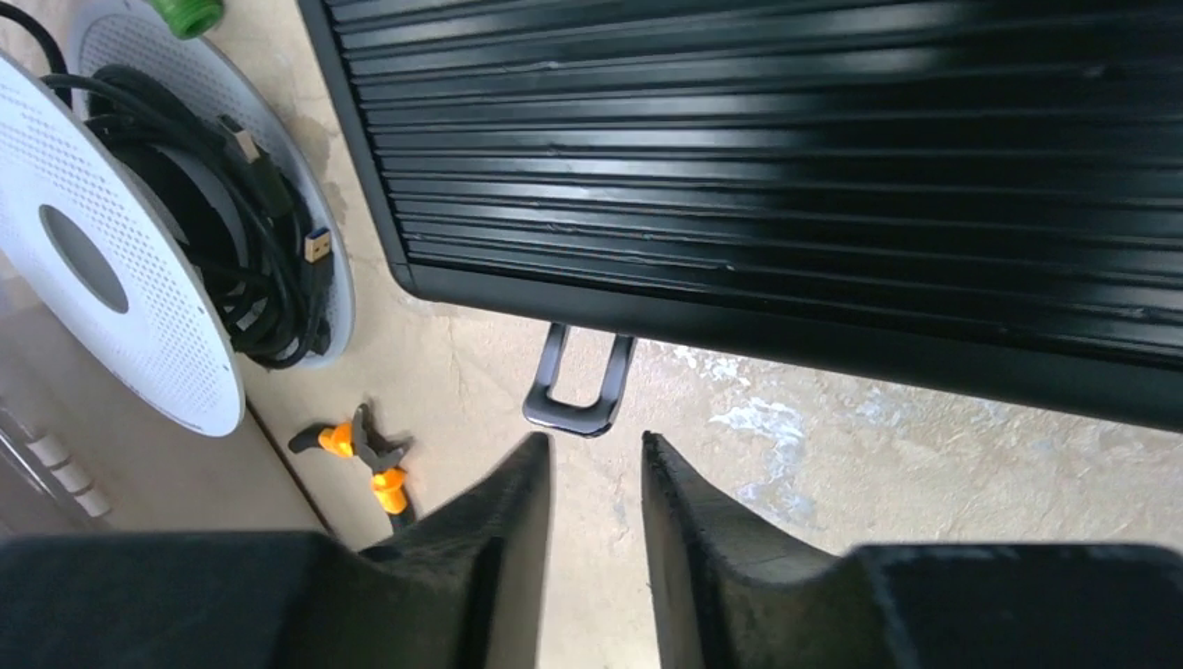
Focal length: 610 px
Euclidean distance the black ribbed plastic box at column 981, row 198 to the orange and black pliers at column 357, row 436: 0.343 meters
